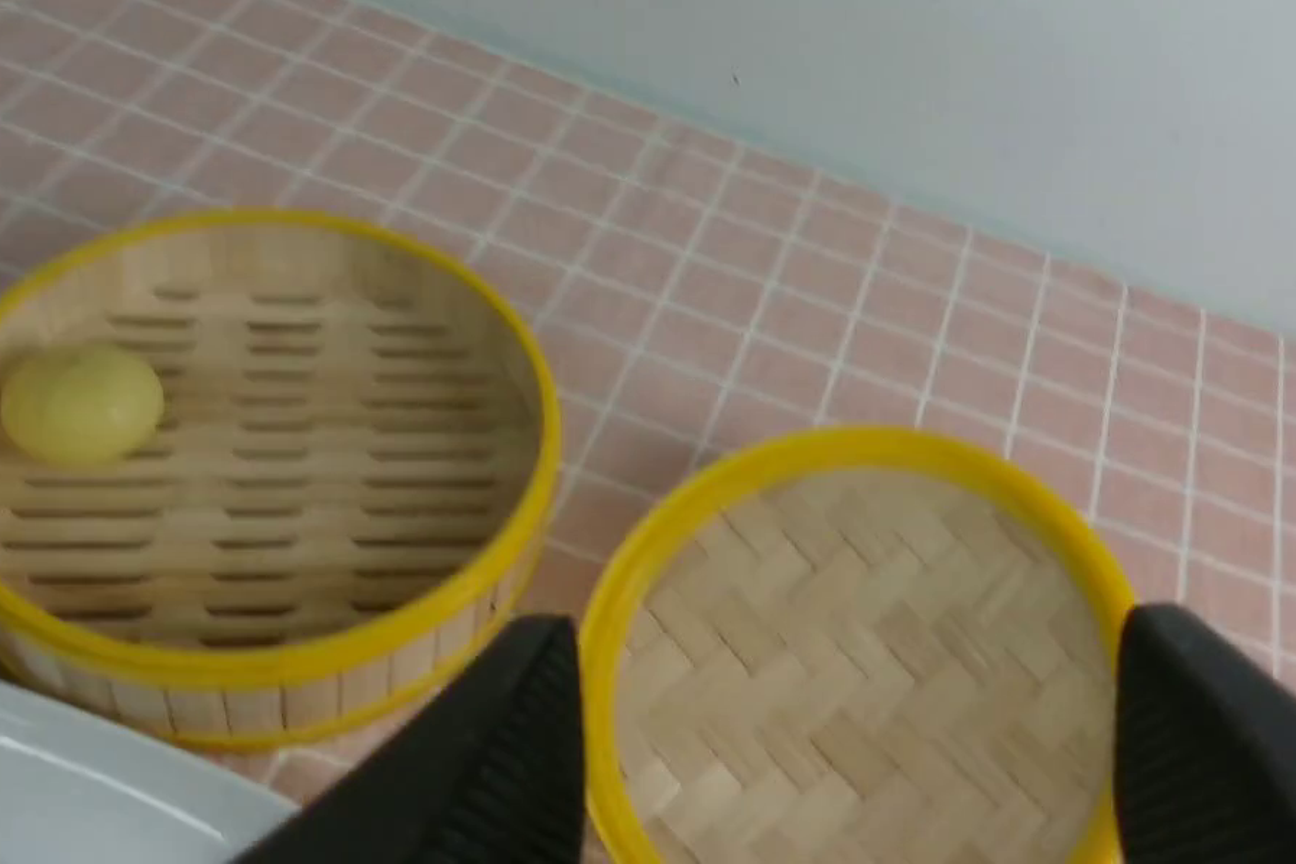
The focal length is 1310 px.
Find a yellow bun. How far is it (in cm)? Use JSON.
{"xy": [80, 396], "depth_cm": 49.2}
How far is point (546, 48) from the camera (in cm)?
76.6
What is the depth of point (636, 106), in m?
0.78
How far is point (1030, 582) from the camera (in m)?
0.54
